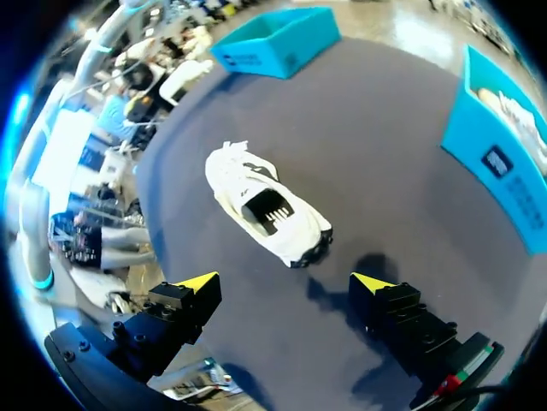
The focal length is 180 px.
[INFO] depth to pixel (241, 112) (centimetres): 42.8
[INFO] pixel (367, 267) vs pixel (136, 159) nearer: pixel (367, 267)
[INFO] sensor-to-pixel (289, 164) distance (centimetres): 33.1
[INFO] lens-to-pixel (297, 278) distance (centimetres): 27.4
[INFO] estimated 3D distance, pixel (289, 164) to pixel (180, 275) (centimetres): 36.8
[INFO] pixel (414, 215) range from camera (centimetres): 22.7
[INFO] distance from camera to pixel (180, 275) (centimetres): 37.4
